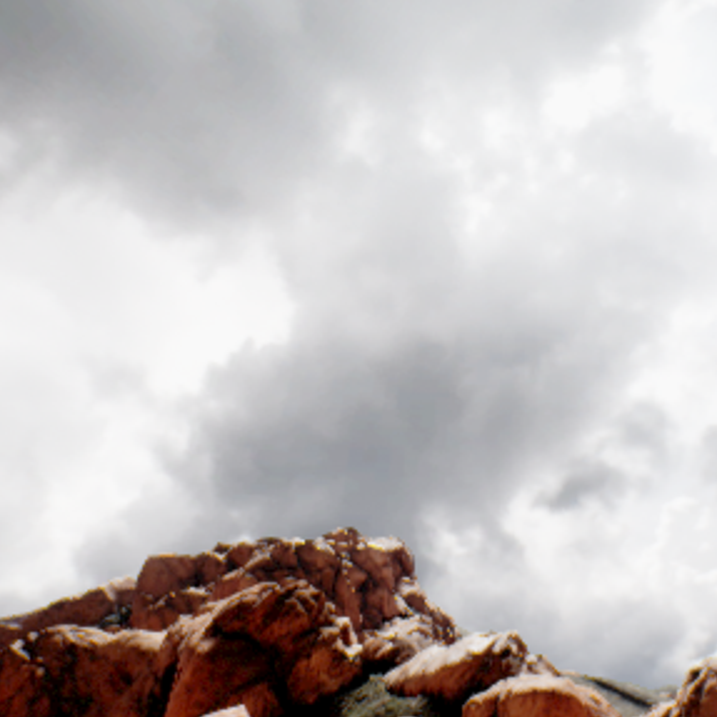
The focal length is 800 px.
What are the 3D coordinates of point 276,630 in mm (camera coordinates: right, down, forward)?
(-4929, 17269, 57682)

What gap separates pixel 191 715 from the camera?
185 feet

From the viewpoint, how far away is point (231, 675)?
5665 cm

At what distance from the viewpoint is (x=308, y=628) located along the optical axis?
57213 millimetres

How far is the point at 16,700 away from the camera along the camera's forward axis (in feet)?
223

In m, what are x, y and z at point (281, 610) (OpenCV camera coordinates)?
(-4.70, 16.27, 58.54)

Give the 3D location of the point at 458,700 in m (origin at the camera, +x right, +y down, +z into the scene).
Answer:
(5.61, 17.14, 44.76)

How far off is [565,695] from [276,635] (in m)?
23.8

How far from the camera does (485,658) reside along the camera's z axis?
45847 millimetres

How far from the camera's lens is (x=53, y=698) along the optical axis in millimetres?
68570

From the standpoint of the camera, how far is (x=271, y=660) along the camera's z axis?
190ft

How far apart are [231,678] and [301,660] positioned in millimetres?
4912

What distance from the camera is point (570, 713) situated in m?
38.8

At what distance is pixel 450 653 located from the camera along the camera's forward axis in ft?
155
